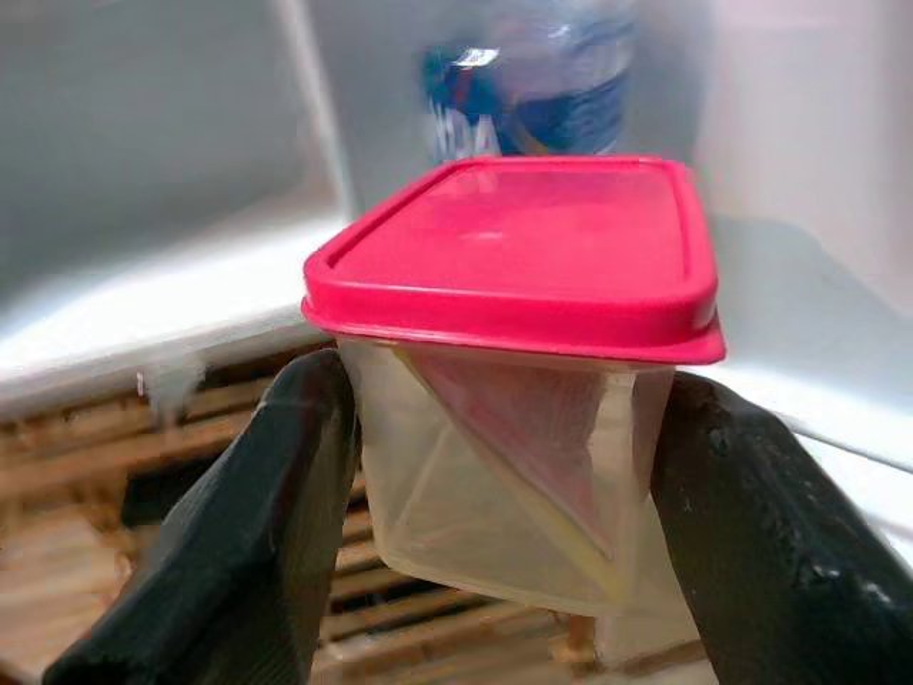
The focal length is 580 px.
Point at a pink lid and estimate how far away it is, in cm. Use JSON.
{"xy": [552, 256], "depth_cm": 8.5}
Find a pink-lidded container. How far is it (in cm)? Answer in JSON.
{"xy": [515, 307], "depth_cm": 7.2}
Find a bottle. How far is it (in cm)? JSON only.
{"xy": [547, 92], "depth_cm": 16.7}
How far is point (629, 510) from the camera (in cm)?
9.3
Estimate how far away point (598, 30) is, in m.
0.17
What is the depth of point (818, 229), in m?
0.19
